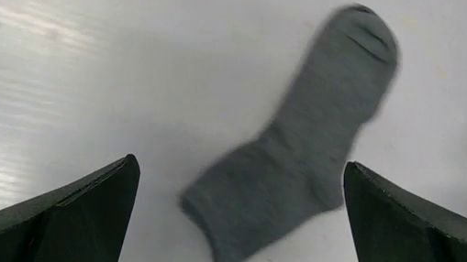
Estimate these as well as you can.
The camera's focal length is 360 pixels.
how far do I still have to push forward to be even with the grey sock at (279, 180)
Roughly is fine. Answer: 7cm or so.
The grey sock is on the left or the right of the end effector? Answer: Right, judging by the image.
